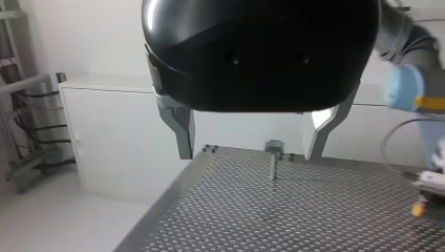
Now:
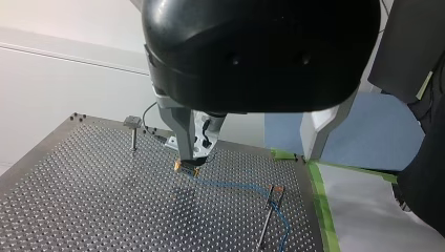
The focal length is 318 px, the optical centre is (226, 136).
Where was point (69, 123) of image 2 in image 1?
[203, 155]
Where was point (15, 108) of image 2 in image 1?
[147, 148]
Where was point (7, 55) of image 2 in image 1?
[140, 98]
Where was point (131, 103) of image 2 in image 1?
[254, 132]
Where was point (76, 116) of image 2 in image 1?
[208, 147]
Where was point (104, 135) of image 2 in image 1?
[239, 166]
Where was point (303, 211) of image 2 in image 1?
out of view
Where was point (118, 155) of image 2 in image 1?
[258, 187]
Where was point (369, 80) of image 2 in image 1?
out of view
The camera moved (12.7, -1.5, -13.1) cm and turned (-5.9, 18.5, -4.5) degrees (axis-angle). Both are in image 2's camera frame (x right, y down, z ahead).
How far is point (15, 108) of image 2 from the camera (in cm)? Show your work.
Same point in image 1: (147, 148)
Lens distortion: small
Corrected for the turn = (147, 148) rotated by (5.9, -18.5, 4.5) degrees = (24, 103)
Disparity in x = 24 − 15 = 9 px, too small to triangulate
Depth ≈ 160.5 cm
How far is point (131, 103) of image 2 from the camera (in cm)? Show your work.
Same point in image 1: (254, 132)
Lens distortion: small
Corrected for the turn = (254, 132) rotated by (5.9, -18.5, 4.5) degrees = (151, 96)
Disparity in x = 151 − 131 = 20 px
Pixels from centre = 151 − 226 = -75 px
Depth = (focal length × move right − pixels from centre × move ahead) / disparity = (318 × 12.7 − (-75) × (-13.1)) / 20 = (4038.6 − 982.5) / 20 = 3056.1 / 20 = 152.8 cm
